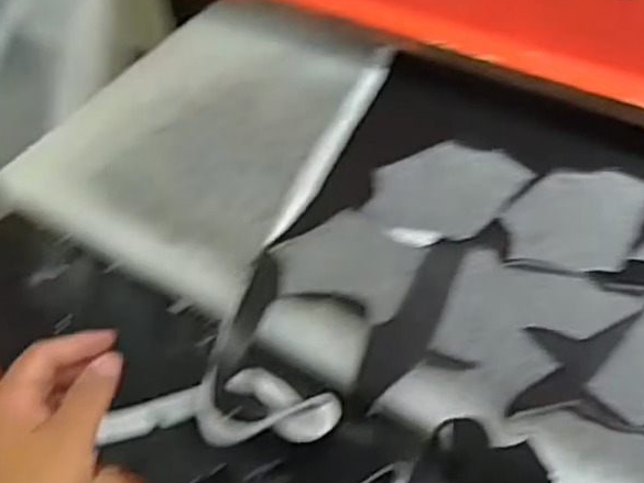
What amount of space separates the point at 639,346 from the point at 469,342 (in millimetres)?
126

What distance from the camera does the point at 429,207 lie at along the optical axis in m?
0.650

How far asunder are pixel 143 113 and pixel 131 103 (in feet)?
0.085

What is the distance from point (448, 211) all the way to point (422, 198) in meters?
0.029

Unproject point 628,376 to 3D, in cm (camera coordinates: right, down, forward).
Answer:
(22.3, 9.9, 53.0)

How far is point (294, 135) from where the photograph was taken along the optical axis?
72.5 cm

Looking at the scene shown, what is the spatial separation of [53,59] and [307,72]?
29.1 centimetres

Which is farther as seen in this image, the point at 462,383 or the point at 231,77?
the point at 231,77

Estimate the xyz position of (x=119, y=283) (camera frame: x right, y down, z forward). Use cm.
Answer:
(-18.5, 3.7, 71.1)

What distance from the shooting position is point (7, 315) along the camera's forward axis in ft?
2.190

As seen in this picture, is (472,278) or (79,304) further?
(79,304)

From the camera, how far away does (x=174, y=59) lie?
830 millimetres

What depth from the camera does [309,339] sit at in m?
0.588

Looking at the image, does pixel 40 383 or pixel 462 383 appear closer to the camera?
pixel 40 383

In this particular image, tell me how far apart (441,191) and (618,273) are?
16.7 centimetres

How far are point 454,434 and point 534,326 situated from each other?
10.7 cm

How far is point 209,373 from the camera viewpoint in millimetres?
583

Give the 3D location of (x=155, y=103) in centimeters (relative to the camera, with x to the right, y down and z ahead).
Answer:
(-17.4, -14.6, 79.3)

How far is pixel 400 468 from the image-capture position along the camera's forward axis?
53.7 cm

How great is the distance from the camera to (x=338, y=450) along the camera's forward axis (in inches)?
22.42

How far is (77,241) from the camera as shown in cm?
71.8

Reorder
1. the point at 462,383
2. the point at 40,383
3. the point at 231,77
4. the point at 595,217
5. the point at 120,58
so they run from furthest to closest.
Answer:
the point at 120,58
the point at 231,77
the point at 595,217
the point at 462,383
the point at 40,383

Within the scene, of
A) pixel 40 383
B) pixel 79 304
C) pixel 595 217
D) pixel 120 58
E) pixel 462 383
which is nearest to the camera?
pixel 40 383
